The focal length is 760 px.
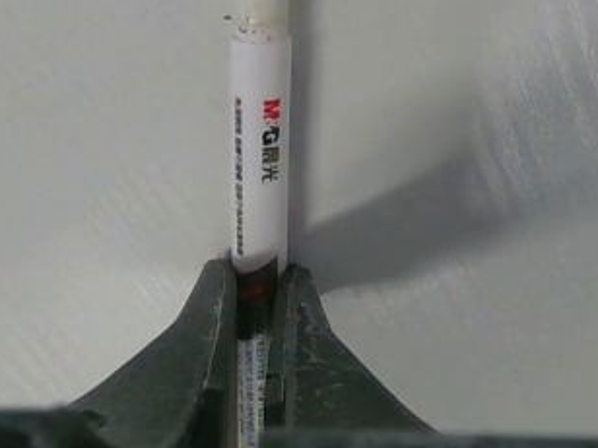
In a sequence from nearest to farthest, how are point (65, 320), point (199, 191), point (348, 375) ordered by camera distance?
point (348, 375) → point (199, 191) → point (65, 320)

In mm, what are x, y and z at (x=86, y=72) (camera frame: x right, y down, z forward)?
(-37, -26, 130)

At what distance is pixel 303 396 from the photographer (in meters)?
0.087

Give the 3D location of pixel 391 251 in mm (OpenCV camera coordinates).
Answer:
(17, 5, 144)

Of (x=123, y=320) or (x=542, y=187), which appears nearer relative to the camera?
(x=542, y=187)

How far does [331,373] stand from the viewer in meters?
0.095

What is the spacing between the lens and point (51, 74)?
131 millimetres

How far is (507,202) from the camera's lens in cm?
13.6

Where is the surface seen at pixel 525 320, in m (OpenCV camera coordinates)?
(0.044, 0.019, 0.150)

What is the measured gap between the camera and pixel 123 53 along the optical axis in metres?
0.128

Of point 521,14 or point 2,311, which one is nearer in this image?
point 521,14

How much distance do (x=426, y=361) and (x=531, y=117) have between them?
57 mm

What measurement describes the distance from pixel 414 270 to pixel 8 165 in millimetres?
79

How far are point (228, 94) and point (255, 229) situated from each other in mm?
24

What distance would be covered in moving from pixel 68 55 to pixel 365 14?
0.051 metres

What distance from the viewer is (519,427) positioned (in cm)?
16.6

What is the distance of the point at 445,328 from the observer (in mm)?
153

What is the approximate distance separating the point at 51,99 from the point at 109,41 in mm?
16

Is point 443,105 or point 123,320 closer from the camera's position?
point 443,105

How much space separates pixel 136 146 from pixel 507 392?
9.1 cm

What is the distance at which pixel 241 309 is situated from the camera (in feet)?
0.468

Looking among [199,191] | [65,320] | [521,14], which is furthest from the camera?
[65,320]

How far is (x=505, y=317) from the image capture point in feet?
0.492
